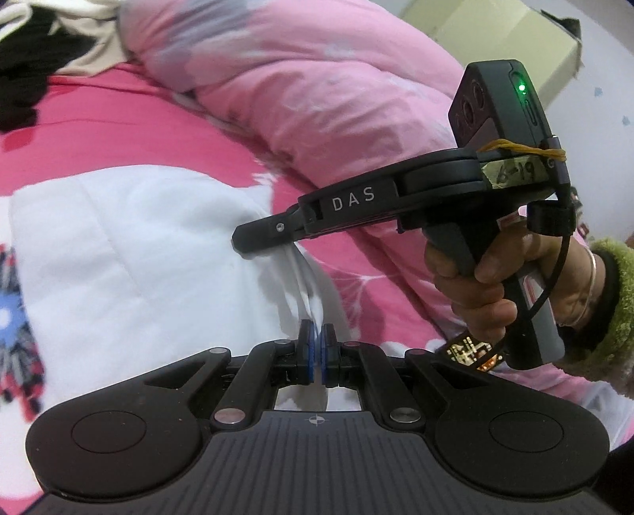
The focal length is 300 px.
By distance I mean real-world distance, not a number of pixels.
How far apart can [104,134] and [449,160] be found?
34.8cm

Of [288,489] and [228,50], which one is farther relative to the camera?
[228,50]

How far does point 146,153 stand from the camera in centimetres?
27.2

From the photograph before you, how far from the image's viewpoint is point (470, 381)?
0.07 meters

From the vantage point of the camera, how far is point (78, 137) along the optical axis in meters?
0.23

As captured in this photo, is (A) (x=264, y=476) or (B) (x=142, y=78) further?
(B) (x=142, y=78)

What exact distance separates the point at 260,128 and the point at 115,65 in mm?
324

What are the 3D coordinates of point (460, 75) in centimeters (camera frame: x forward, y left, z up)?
(38.9, -23.0, 31.3)

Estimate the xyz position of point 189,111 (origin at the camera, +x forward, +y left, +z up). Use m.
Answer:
(0.376, 0.197, 0.226)

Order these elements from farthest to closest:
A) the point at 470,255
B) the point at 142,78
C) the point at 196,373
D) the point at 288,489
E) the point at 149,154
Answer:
1. the point at 142,78
2. the point at 149,154
3. the point at 470,255
4. the point at 196,373
5. the point at 288,489

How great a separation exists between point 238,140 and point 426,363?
0.40 m

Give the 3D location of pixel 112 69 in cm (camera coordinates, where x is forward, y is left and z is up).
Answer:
(33.8, 35.8, 33.2)

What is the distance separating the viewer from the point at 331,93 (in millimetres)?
290

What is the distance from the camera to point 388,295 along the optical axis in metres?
0.34

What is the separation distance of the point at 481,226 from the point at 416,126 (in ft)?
0.65

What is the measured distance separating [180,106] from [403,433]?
0.47 metres

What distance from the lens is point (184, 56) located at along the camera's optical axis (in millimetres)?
307

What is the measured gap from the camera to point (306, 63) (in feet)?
0.98

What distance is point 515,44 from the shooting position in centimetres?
100.9

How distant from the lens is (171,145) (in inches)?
11.96

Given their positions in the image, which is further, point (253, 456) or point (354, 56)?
point (354, 56)

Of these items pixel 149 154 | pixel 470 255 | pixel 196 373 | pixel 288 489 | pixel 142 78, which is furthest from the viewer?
pixel 142 78

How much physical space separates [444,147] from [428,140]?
0.02 m
